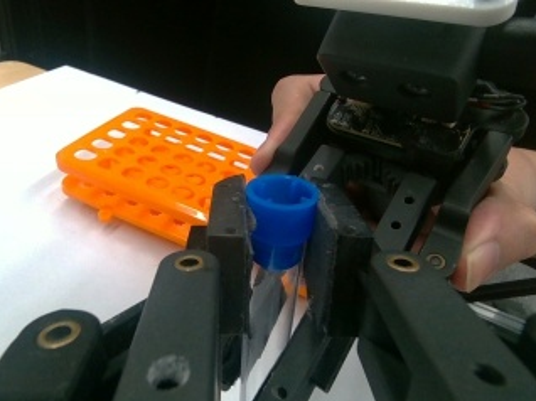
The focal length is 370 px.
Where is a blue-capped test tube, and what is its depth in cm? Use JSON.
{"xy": [272, 282], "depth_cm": 9.7}
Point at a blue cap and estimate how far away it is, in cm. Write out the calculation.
Position in the image: (268, 189)
Edges: (282, 174), (282, 268)
Size in the image = 268 − 174 = 94 px
Physical size ≈ 2.7 cm
Depth = focal length × physical size / size in the image = 370 × 2.7 / 94 = 10.6 cm
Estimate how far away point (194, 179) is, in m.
0.30
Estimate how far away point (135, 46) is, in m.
1.19
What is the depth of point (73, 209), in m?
0.32
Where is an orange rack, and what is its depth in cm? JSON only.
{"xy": [145, 165], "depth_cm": 30.5}
